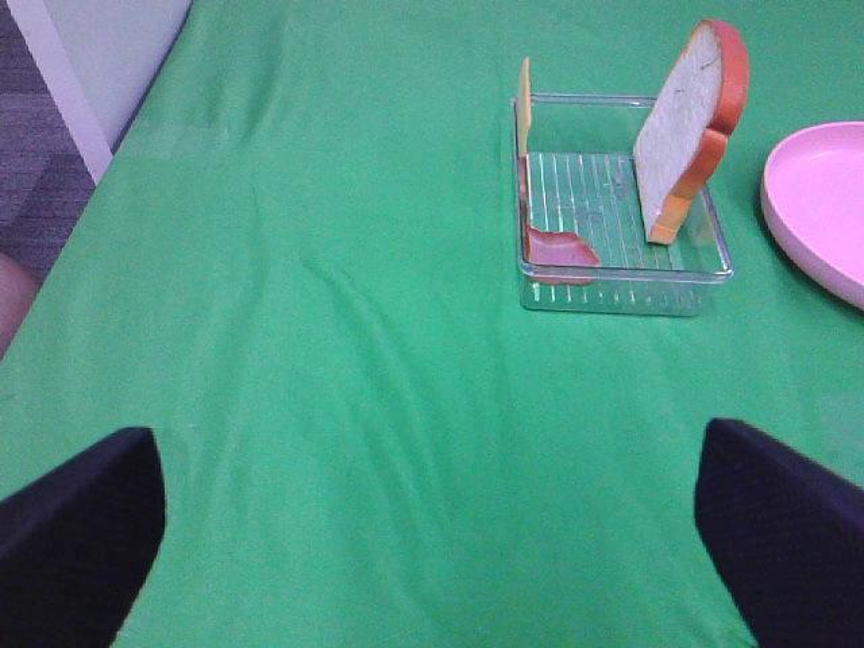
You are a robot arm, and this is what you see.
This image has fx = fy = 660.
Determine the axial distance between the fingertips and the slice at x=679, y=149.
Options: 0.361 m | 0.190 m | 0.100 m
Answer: 0.361 m
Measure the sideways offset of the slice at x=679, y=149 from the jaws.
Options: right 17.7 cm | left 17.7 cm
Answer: right 17.7 cm
